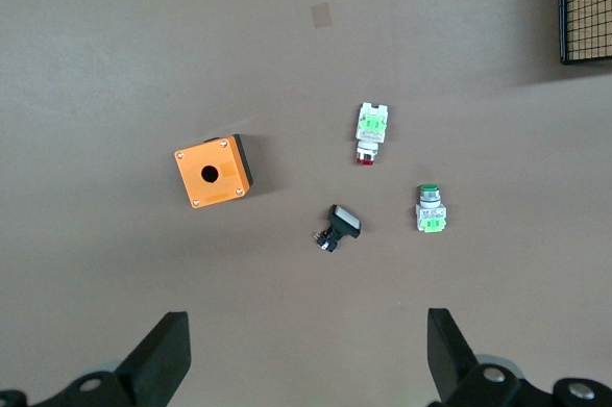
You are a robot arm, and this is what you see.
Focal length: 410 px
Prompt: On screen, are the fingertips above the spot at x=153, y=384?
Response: Yes.

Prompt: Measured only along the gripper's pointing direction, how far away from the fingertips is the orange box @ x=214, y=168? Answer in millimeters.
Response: Around 353 mm.

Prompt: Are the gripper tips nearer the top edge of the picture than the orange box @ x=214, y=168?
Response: No.

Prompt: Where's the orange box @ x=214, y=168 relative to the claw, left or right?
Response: Left.

